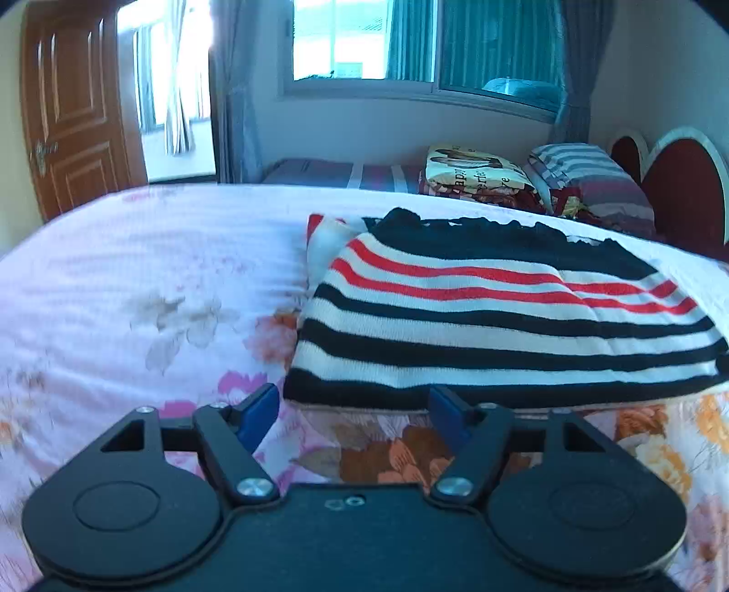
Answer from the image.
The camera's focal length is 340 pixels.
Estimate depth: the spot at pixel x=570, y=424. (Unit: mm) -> 81 millimeters.
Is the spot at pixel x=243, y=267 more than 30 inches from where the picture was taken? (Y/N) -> N.
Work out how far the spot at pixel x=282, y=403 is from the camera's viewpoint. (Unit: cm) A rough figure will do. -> 19 centimeters.
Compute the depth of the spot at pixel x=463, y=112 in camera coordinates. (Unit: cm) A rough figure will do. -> 151 centimeters.
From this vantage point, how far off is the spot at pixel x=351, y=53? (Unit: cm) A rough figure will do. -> 151 centimeters.
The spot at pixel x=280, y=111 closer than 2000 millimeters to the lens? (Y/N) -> Y.
